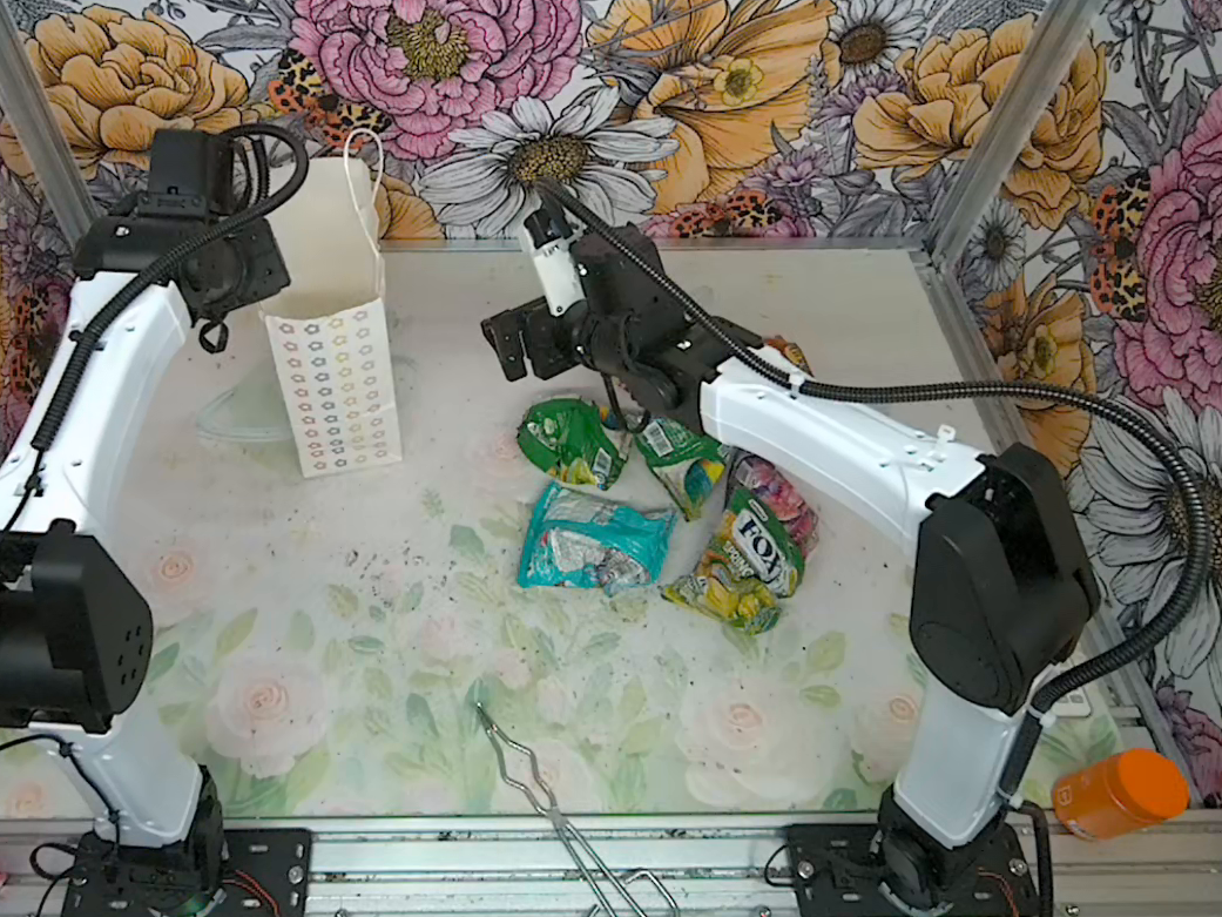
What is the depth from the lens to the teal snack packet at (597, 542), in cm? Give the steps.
Actual size ≈ 9.8 cm
Opposite edges: (586, 588), (608, 496)
Size in pixels = sqrt((608 - 586)^2 + (588 - 496)^2) = 95 px
Focal length ≈ 890 px
Depth = focal length * actual size / size in pixels = 890 * 9.8 / 95 = 91.8 cm
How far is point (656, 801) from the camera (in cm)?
79.8
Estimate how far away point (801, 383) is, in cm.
58.3
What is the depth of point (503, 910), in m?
0.743
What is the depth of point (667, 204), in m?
1.237
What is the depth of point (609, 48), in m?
1.046
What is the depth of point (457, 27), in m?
1.020
